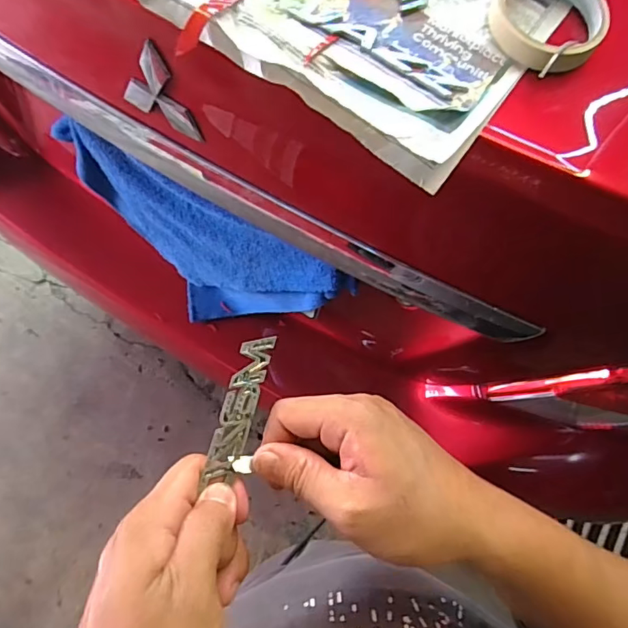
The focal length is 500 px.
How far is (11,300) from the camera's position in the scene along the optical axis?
1.51 m

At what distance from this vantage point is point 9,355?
1.44 m

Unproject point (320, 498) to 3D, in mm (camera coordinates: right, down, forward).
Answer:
(4, 95, 253)

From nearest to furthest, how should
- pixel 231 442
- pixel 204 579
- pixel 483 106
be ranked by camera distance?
pixel 204 579 < pixel 231 442 < pixel 483 106

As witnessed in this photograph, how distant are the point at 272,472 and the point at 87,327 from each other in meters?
1.38

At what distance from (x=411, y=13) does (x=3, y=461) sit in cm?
141.4

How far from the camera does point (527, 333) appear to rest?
0.48 meters

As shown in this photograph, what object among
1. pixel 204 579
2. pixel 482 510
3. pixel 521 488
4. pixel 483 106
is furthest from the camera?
pixel 521 488

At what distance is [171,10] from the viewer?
39.5 cm

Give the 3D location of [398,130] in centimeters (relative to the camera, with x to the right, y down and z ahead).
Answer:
(5.8, -12.4, 33.9)

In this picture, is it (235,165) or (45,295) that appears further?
(45,295)

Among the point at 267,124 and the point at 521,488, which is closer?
the point at 267,124

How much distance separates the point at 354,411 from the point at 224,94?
1.181ft

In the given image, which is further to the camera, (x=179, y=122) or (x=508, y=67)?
(x=179, y=122)

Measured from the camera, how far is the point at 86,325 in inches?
59.18

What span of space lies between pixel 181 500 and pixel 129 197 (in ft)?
1.83

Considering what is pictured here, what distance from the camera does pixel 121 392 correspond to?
141.1cm

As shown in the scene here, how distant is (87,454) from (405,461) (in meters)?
1.26

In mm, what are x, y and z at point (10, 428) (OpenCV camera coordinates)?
(-806, 307, 1371)

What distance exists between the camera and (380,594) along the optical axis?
1.037 feet

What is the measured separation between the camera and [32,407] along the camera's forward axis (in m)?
1.38

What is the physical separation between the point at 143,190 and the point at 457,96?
459mm

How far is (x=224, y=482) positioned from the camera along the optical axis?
0.896ft
